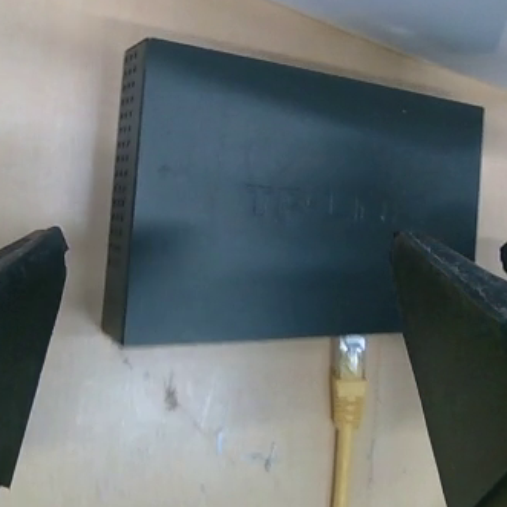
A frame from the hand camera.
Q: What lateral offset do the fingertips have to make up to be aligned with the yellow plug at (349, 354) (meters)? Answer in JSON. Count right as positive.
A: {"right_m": 0.047}
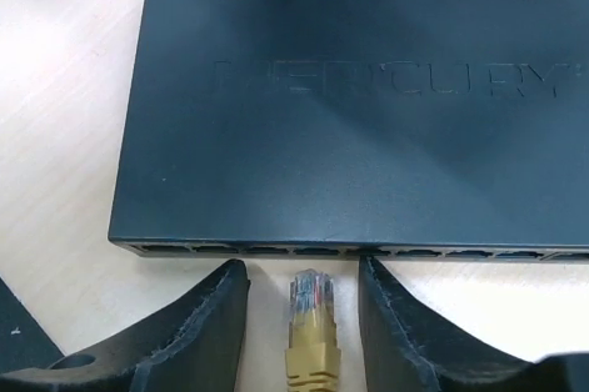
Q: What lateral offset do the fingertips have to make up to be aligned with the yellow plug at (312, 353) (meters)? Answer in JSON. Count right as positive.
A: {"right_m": 0.003}
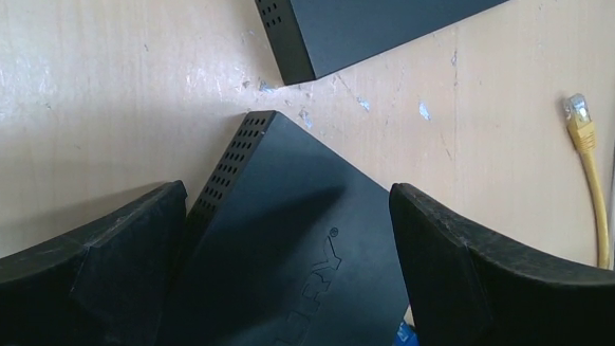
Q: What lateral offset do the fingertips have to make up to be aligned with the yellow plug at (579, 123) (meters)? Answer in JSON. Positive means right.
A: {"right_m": 0.191}
